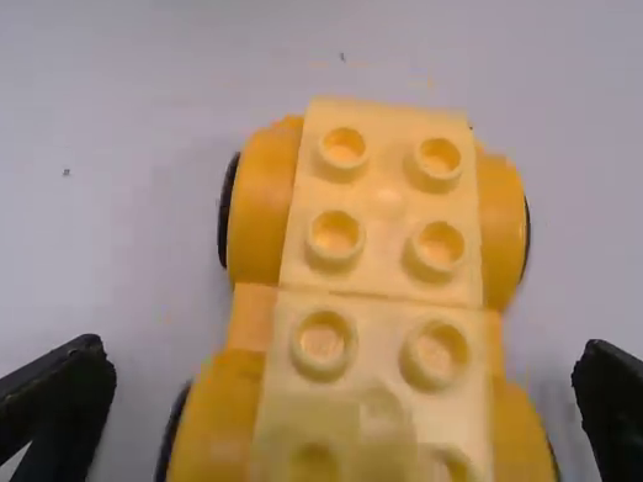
lateral/vertical alignment correction for the yellow block at <382, 220>
In inches, please. Answer: right: 0.3 and up: 1.3
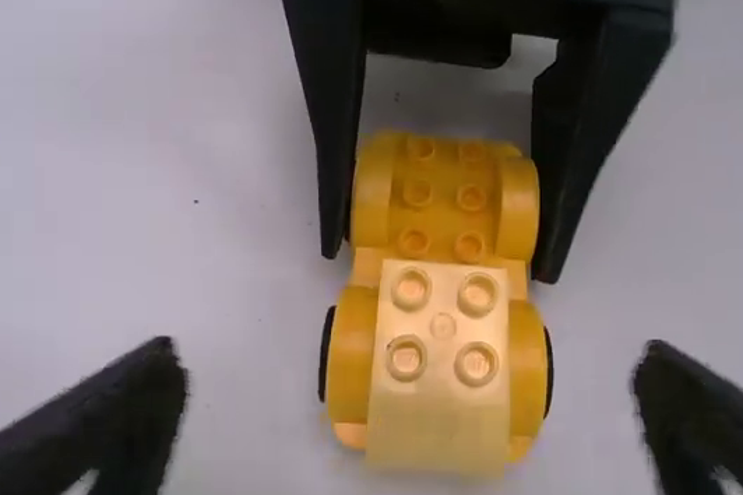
lateral/vertical alignment correction for the pale yellow block at <440, 372>
In inches, please. Answer: right: 0.3 and down: 1.0
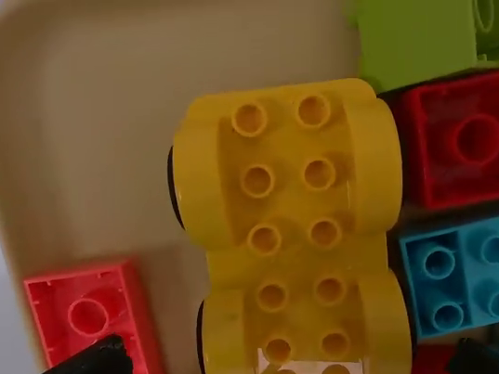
lateral/vertical alignment correction for the red block at <486, 136>
In inches, please. Answer: right: 2.1 and up: 2.0
